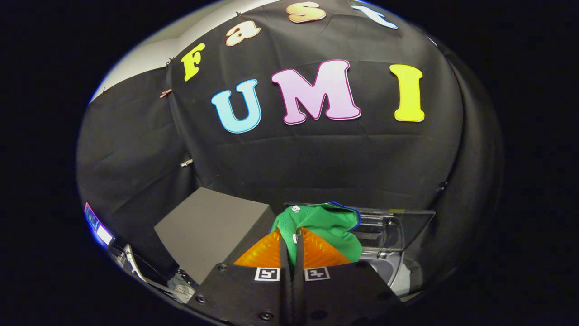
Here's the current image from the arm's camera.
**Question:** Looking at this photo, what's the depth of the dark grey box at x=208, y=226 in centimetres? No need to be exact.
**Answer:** It's 33 cm away.

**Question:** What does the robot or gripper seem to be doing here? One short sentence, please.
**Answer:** The gripper seems to be handling a piece of green cloth.

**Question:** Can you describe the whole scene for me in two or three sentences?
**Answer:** A fisheye view shows a black cloth backdrop with colourful letters spelling "Fast UMI" across it. Below, a gripper with orange fingers and black-and-white square markers is at a bunched green cloth. A grey box sits to the left of the cloth, and a clear, see-through container is to the right.

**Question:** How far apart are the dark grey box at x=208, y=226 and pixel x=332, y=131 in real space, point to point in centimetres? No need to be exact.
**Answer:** Looks like 63 cm.

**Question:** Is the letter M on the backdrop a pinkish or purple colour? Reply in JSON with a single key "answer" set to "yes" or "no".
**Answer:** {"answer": "yes"}

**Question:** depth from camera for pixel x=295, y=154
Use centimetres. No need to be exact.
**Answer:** 74 cm from the camera.

